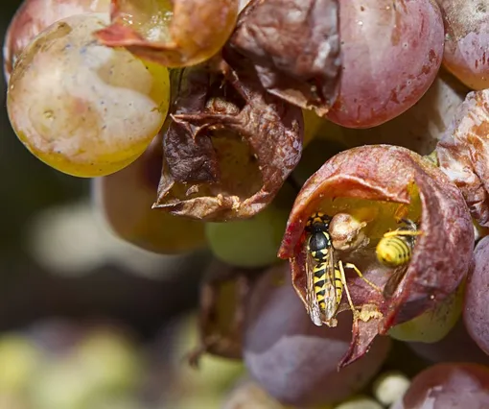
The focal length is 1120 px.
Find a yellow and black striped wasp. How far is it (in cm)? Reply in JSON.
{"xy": [324, 273], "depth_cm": 12.4}
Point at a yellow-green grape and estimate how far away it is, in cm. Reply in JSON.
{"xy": [85, 100], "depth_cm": 12.1}
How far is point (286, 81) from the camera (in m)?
0.120
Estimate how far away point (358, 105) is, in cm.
12.2
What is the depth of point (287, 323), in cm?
15.2
